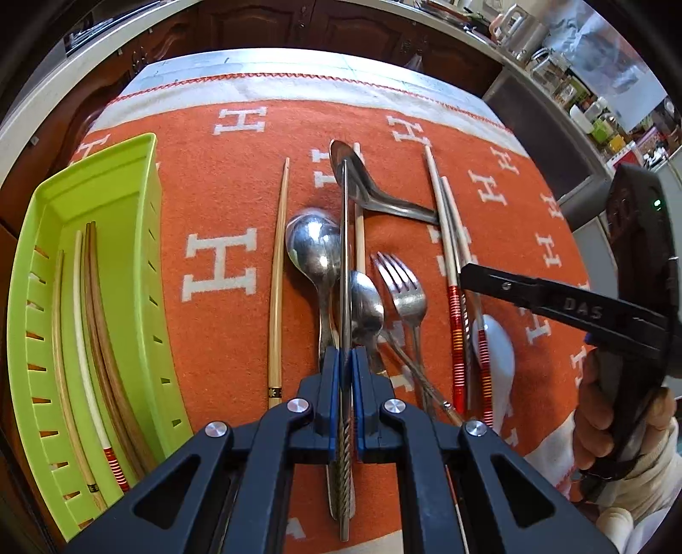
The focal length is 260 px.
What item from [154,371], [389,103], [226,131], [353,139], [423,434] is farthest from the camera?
[389,103]

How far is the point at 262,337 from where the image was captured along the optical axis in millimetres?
139

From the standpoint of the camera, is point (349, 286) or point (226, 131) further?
point (226, 131)

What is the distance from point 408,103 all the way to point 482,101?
0.309m

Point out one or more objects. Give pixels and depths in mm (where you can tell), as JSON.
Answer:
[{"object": "metal chopstick", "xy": [344, 238], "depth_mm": 147}, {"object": "green tray", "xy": [140, 179]}]

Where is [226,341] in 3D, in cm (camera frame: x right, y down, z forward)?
(-6.2, 2.8, 13.3)

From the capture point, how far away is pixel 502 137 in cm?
32.9

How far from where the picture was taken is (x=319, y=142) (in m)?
0.202

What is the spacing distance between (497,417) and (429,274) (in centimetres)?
11.9

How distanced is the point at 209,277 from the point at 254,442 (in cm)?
10.9

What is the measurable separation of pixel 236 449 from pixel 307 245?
0.371ft

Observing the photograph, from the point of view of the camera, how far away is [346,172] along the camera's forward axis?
0.160m

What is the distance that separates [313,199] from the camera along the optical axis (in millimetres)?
178

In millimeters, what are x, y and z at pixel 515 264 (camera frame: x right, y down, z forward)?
(174, -25, 215)

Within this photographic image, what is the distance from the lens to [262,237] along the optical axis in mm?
159

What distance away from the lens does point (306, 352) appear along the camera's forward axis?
142 mm

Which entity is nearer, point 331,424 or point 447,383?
point 331,424

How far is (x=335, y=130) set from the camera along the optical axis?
21.3 centimetres
